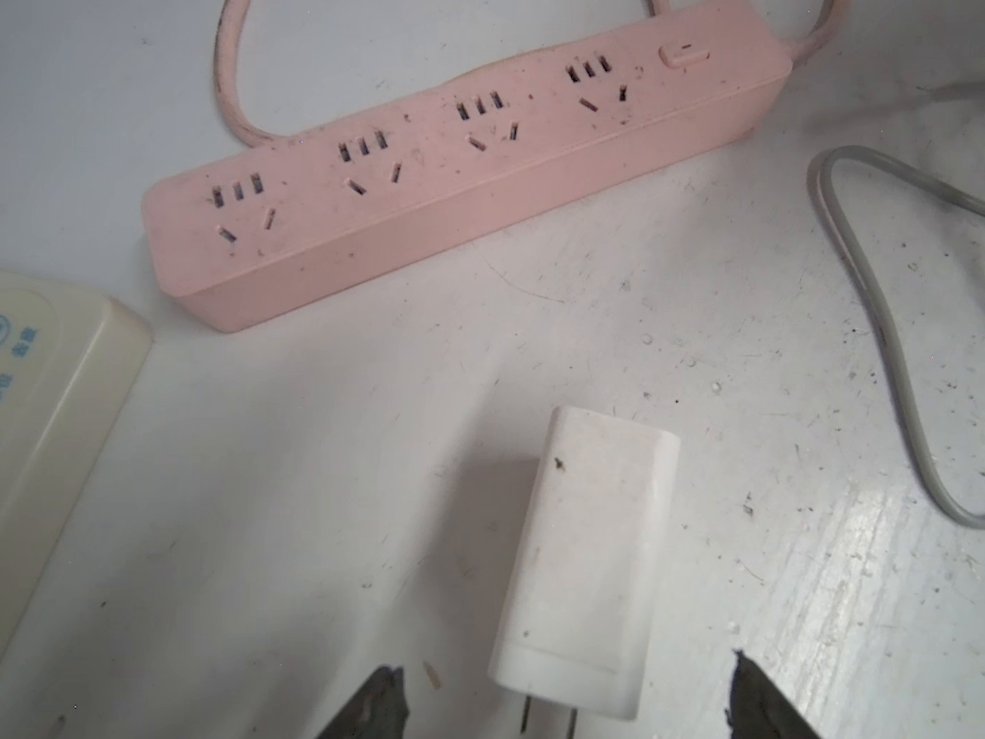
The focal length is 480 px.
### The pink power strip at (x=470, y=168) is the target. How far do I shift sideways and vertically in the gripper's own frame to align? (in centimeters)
Left: 2.9 centimeters; up: 8.5 centimeters.

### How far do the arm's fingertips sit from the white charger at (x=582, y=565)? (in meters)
Around 0.022 meters.

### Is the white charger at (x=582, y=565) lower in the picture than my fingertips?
No.

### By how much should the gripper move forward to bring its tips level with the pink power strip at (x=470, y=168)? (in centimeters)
Around 11.4 centimeters.

